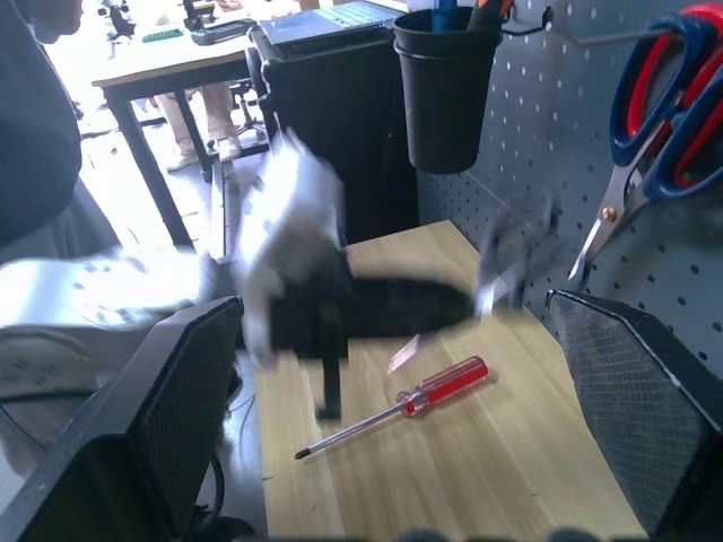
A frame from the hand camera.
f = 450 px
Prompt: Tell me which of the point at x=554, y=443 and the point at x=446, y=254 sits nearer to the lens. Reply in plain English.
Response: Going with the point at x=554, y=443.

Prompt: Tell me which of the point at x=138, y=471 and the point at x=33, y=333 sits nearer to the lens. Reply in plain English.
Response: Going with the point at x=138, y=471.

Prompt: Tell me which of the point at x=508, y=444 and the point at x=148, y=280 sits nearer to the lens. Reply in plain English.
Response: Going with the point at x=148, y=280.

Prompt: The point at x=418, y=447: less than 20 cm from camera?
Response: no

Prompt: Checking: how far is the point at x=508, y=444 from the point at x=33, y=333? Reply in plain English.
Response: Looks like 34 cm.

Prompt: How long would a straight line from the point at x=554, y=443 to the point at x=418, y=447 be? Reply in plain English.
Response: 11 cm or so.

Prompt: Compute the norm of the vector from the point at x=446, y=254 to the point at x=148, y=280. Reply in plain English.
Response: Roughly 42 cm.

